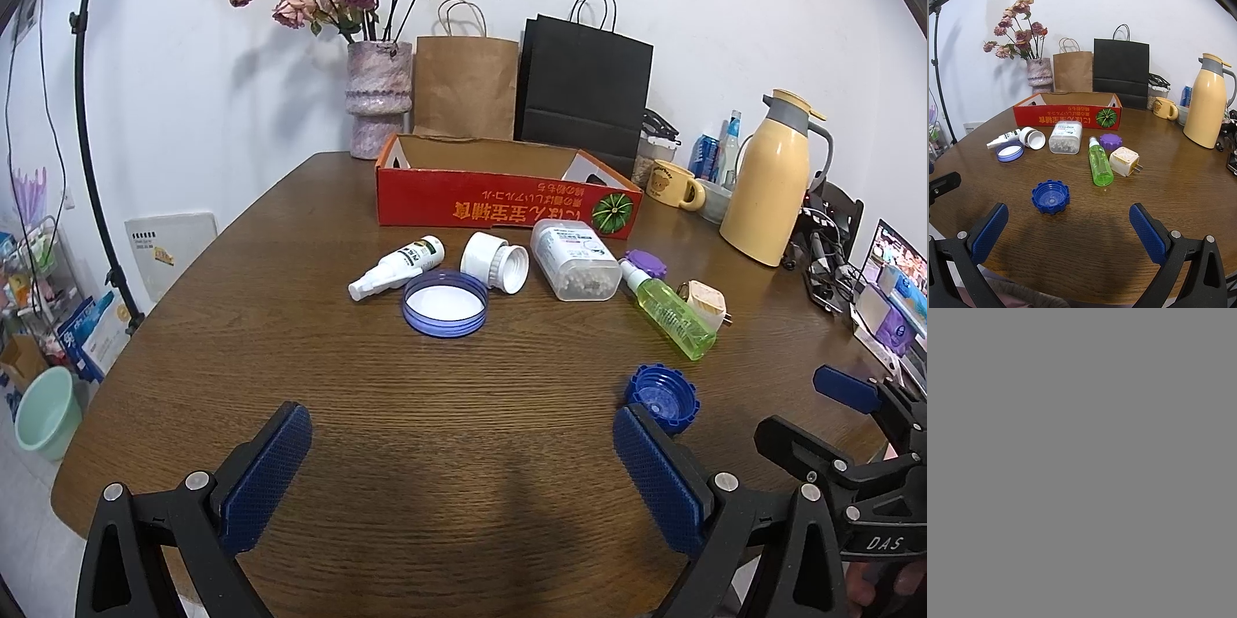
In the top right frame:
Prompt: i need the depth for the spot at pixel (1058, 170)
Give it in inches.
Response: ~10.3 in.

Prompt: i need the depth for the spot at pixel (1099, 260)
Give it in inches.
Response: ~5.2 in.

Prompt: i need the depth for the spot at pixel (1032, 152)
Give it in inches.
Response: ~12.1 in.

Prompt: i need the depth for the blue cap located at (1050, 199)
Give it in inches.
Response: ~7.9 in.

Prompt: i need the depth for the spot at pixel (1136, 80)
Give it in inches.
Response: ~22.1 in.

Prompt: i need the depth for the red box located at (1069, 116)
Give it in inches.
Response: ~15.8 in.

